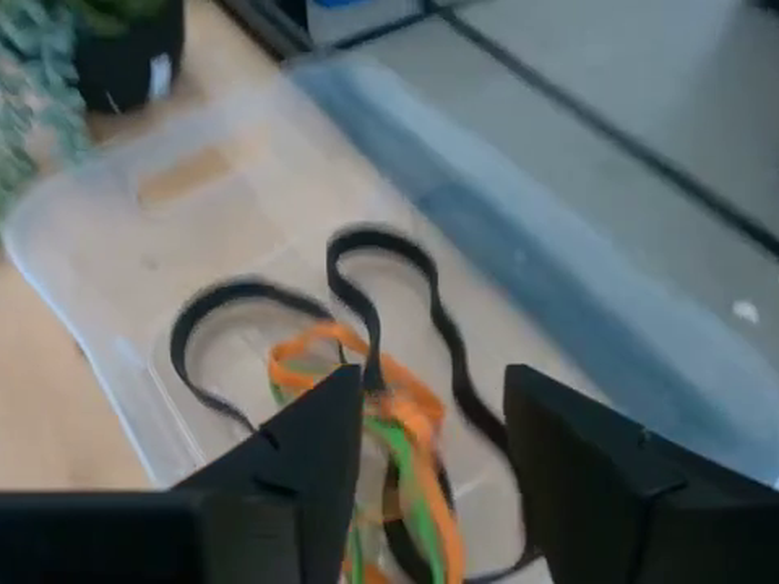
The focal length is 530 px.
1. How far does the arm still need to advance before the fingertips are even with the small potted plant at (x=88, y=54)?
That'd be 18.1 centimetres.
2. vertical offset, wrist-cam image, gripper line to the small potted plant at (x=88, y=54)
Roughly 7.6 centimetres up.
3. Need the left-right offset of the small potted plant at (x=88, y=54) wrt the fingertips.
Just about 15.3 centimetres left.
